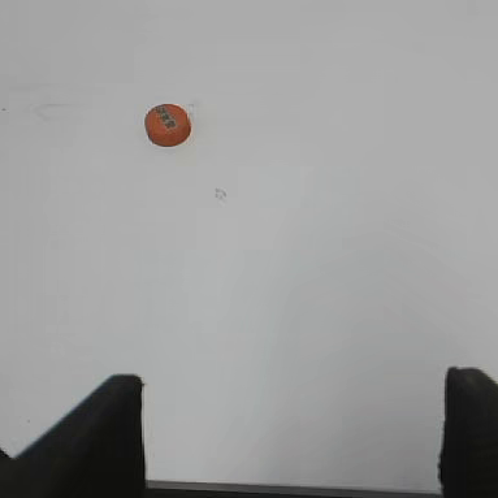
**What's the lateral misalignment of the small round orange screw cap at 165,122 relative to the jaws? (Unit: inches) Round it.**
left 3 in

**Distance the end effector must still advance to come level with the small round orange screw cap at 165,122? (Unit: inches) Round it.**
13 in

